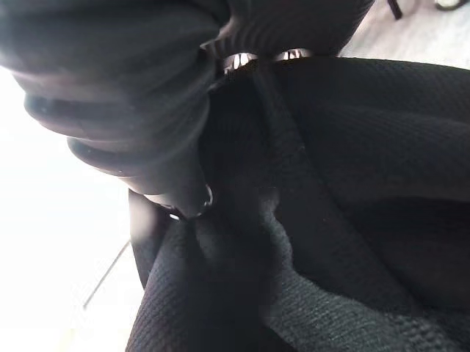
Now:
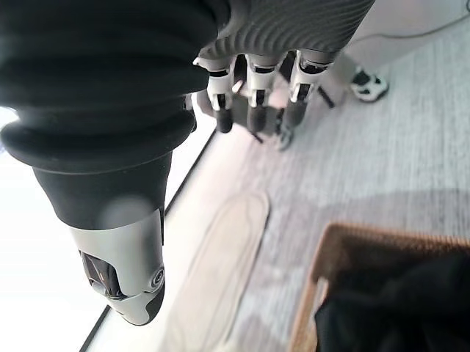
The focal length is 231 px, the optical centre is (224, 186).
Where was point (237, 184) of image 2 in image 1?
hidden
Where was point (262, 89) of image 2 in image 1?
moved
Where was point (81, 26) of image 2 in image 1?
on the gripper
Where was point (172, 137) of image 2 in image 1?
on the gripper
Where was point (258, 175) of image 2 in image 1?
hidden
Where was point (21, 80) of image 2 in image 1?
on the gripper
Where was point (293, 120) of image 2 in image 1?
moved
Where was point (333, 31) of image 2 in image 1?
on the gripper
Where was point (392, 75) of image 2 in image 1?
out of view
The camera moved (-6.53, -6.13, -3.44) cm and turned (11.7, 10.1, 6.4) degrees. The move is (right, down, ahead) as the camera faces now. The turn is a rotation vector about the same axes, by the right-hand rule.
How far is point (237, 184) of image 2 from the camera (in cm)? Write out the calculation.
In image 1: hidden, so can't triangulate
Estimated depth ≈ 125.0 cm
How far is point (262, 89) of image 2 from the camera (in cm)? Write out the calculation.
In image 1: it moved, so can't triangulate
Estimated depth ≈ 15.1 cm
